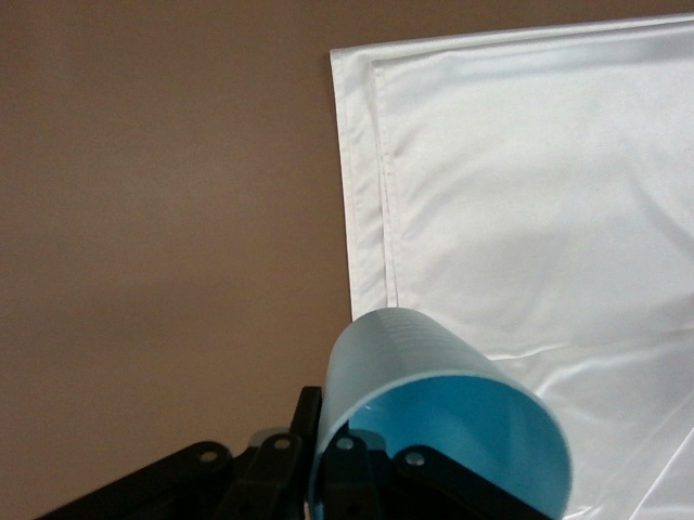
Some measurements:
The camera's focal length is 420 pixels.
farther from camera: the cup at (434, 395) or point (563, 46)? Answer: point (563, 46)
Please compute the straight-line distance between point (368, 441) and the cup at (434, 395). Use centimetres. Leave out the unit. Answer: 5.8
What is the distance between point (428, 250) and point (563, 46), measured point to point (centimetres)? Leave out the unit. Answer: 25.9
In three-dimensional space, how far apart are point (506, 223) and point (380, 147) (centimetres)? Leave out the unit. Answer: 16.9
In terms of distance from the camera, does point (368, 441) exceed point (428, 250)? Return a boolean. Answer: False
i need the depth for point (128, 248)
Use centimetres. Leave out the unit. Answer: 47.9
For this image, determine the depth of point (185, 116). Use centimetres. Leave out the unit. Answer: 45.4
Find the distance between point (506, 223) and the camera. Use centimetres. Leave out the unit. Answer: 47.9
